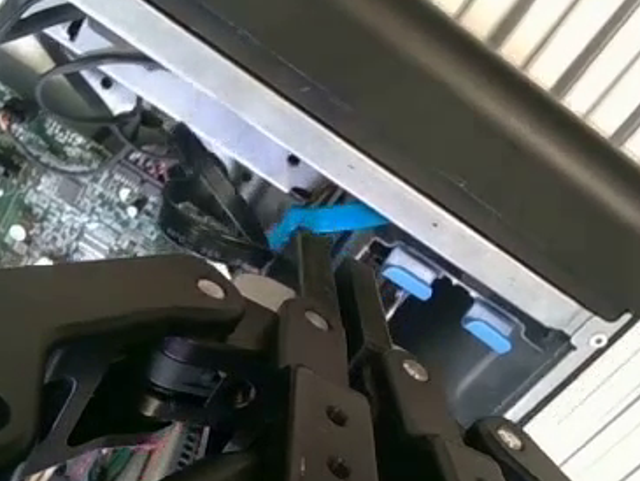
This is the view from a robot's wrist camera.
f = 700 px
Of the point at (186,160) and the point at (242,92), the one nearer the lens is the point at (242,92).
Checking the point at (390,462) against the point at (455,385), the farther from the camera turns out to be the point at (455,385).
Of the two, the point at (514,360) and the point at (239,306), the one nearest the camera is the point at (239,306).
The camera is separated from the point at (220,313) by 11.2 cm.
